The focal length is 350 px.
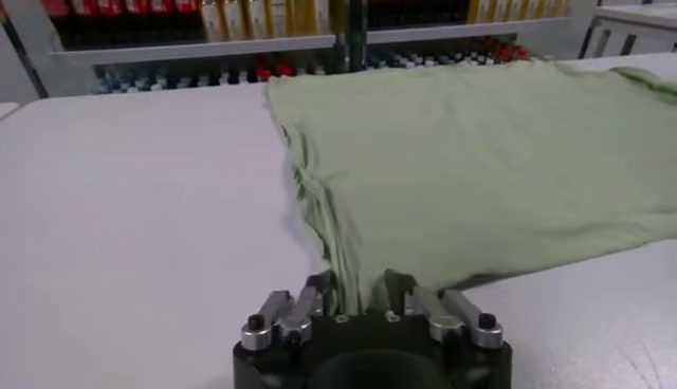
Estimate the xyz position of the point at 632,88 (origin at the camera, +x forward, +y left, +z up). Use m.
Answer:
(0.527, -0.445, 0.168)

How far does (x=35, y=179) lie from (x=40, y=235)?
0.342ft

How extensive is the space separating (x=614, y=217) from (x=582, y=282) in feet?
0.303

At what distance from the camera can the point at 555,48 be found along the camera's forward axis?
149.5cm

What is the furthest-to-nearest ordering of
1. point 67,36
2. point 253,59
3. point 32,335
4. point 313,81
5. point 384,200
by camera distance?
point 253,59 > point 67,36 > point 313,81 > point 384,200 > point 32,335

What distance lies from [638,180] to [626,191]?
3.0cm

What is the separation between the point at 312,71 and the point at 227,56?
33.8 centimetres

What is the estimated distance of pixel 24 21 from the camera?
96.3 cm

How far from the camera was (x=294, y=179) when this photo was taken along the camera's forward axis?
13.74 inches

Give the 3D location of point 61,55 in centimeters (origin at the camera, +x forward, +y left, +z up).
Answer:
(104.5, 85.1, 43.3)

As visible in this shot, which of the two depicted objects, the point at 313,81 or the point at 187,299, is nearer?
the point at 187,299

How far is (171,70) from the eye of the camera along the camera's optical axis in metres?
1.341

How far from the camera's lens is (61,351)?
207 mm

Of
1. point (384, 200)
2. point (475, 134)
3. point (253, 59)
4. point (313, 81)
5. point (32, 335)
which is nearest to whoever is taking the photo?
point (32, 335)

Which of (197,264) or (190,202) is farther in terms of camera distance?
(190,202)

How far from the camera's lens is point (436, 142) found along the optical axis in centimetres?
40.0

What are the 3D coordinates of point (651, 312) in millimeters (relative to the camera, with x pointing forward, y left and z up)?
(226, -203, -75)

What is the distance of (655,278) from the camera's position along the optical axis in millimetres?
248

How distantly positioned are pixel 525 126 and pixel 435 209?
0.222m

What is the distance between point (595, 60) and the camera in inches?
26.27

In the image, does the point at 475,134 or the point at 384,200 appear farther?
the point at 475,134

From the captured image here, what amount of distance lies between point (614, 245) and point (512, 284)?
0.332 feet

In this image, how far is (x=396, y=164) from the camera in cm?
36.1
